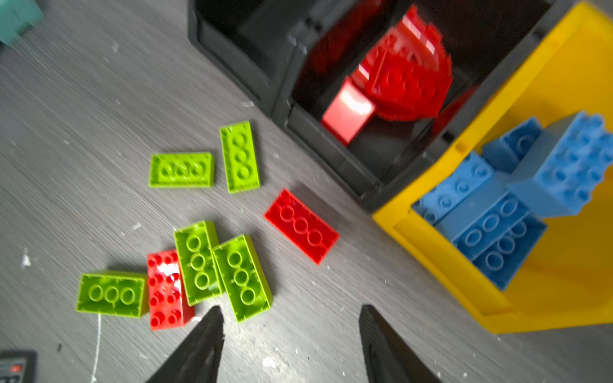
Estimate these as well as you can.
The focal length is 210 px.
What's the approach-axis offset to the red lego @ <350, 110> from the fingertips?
127 mm
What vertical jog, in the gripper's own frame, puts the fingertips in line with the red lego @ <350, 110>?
up by 65 mm
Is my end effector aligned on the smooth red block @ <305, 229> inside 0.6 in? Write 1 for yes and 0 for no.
0
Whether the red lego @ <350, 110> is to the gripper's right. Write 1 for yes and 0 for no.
1
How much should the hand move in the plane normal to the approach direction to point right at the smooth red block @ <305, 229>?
right by 13 mm / down by 28 mm
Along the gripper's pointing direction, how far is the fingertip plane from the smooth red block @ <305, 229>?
99 mm
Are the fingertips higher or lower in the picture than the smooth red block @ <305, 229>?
lower
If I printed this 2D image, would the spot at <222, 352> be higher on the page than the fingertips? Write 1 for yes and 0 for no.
0
